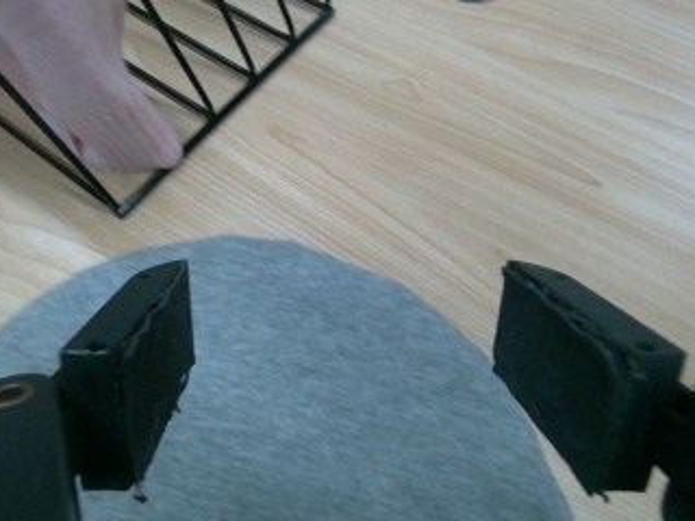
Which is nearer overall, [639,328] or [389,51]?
[639,328]

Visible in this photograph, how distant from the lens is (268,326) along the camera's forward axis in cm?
17.8

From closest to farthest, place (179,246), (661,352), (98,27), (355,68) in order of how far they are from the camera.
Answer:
(661,352), (98,27), (179,246), (355,68)

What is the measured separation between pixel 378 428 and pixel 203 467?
62mm

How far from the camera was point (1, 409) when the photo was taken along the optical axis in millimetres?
57

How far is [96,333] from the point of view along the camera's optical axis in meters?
0.07

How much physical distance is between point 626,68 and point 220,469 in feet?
0.89

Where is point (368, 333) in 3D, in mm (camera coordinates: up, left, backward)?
(-27, -7, -180)

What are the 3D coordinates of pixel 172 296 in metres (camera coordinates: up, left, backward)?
(-0.007, 0.032, -0.084)

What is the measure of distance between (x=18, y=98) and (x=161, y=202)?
0.216 feet

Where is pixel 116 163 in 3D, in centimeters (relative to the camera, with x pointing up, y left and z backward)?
(4.3, 10.2, -20.0)

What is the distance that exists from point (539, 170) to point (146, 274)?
0.19 metres

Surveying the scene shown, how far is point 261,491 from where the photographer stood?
15.6 cm

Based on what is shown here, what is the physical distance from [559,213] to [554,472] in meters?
0.11

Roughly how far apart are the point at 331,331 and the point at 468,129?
121 millimetres

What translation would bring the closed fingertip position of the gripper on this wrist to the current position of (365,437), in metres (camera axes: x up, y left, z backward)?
(-0.055, -0.007, -0.053)

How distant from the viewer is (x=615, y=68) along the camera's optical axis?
0.835 ft

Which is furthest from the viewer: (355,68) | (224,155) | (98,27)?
(355,68)

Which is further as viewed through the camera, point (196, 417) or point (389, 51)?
point (389, 51)

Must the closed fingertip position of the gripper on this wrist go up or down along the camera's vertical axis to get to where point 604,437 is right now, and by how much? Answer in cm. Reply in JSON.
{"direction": "down", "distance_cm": 2.0}

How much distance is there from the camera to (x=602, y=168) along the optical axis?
0.748ft

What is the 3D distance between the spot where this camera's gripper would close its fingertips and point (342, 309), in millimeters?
70

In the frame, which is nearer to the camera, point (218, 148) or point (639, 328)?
point (639, 328)

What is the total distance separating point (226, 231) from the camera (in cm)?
20.0

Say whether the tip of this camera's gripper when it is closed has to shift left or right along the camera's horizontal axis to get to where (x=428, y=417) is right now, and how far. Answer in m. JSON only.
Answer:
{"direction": "right", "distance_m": 0.030}

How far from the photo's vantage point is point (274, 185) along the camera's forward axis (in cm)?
21.1

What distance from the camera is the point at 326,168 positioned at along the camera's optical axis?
21.6cm
